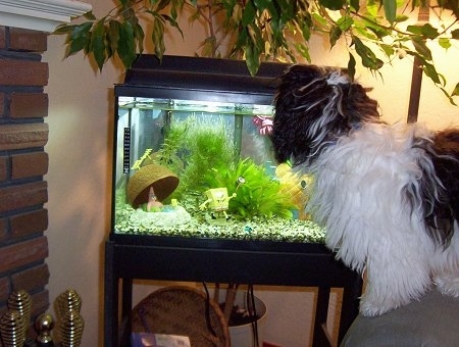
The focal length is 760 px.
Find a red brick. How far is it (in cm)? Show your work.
Pixel: (29, 105)
Edges: (9, 106), (47, 104)
Apparent size = √((47 - 9)² + (106 - 104)²) = 38 px
True size ≈ 9.1 cm
Distance = focal length · true size / apparent size = 760 · 9.1 / 38 = 182.0 cm
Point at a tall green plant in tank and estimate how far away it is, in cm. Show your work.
Pixel: (252, 191)
Edges: (212, 169), (292, 213)
Apparent size = √((292 - 212)² + (213 - 169)²) = 91 px
True size ≈ 22.3 cm
Distance = focal length · true size / apparent size = 760 · 22.3 / 91 = 186.2 cm
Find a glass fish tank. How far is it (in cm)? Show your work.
Pixel: (203, 157)
Edges: (130, 69), (276, 243)
Apparent size = √((276 - 130)² + (243 - 69)²) = 227 px
True size ≈ 54.0 cm
Distance = focal length · true size / apparent size = 760 · 54.0 / 227 = 180.8 cm
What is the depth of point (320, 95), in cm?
166.1
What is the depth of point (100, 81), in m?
2.189
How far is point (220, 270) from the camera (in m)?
1.801
